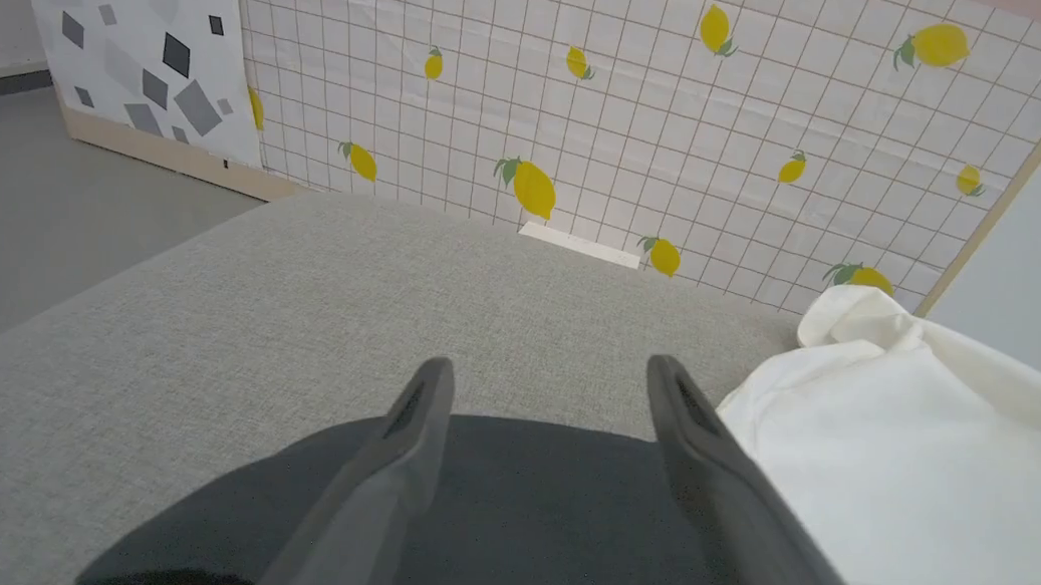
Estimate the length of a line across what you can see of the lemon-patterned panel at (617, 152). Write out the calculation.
Real span: about 121.0 cm
Edges: (262, 152), (1033, 152)
Span in the image = 1033 - 262 = 771 px
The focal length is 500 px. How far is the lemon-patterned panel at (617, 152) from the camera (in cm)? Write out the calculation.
Depth = focal length * real span / span in the image = 500 * 121.0 / 771 = 78.5 cm
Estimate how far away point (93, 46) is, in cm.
91.4
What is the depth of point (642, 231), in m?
0.819
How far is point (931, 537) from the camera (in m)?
0.201
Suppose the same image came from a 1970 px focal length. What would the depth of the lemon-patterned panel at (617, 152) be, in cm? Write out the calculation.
Depth = focal length * real span / span in the image = 1970 * 121.0 / 771 = 309.2 cm
